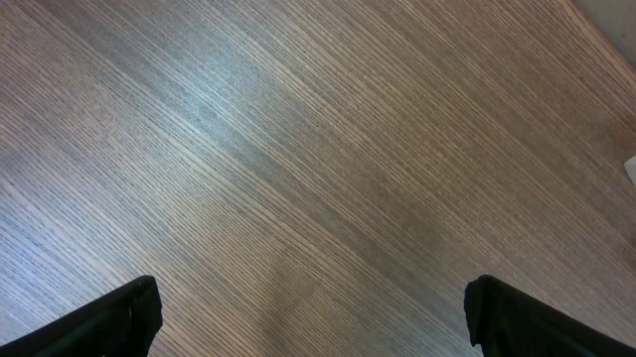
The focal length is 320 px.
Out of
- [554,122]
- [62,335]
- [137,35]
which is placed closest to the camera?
[62,335]

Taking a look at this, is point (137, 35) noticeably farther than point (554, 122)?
No

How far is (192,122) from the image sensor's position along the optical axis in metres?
0.22

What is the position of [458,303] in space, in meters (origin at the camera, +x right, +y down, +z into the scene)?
(0.101, 0.091, 0.233)

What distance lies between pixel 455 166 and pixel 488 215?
44mm

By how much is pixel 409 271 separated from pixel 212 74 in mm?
194

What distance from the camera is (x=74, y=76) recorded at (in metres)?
0.21

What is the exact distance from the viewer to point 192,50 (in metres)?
0.22

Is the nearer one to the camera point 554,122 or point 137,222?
point 137,222

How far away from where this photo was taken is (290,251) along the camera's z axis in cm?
22.3

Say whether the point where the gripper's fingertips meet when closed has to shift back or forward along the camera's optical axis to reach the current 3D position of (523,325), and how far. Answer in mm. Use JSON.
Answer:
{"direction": "back", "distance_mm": 22}

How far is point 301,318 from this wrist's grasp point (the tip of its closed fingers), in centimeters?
14.4

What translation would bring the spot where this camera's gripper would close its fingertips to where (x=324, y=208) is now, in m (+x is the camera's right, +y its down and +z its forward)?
(0.004, -0.013, 0.129)

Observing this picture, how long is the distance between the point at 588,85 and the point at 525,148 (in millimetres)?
68

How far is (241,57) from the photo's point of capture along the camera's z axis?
8.60 inches

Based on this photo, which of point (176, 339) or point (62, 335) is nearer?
point (62, 335)

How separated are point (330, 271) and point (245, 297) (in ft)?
0.20

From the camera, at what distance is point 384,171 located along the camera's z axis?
0.23 metres

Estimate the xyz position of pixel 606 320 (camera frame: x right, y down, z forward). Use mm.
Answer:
(217, 107, 242)

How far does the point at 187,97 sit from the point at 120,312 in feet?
0.56

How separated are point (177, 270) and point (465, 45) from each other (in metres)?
0.26

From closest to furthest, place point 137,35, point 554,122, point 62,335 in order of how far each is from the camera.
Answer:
1. point 62,335
2. point 137,35
3. point 554,122

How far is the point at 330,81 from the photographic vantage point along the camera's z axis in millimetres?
223

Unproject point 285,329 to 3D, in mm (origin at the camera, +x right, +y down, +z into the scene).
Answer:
(-24, 105, 224)

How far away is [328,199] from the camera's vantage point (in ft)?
0.74

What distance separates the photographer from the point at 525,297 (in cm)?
7.7

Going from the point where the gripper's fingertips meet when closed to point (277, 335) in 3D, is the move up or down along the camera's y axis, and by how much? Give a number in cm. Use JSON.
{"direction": "down", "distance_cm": 7.5}
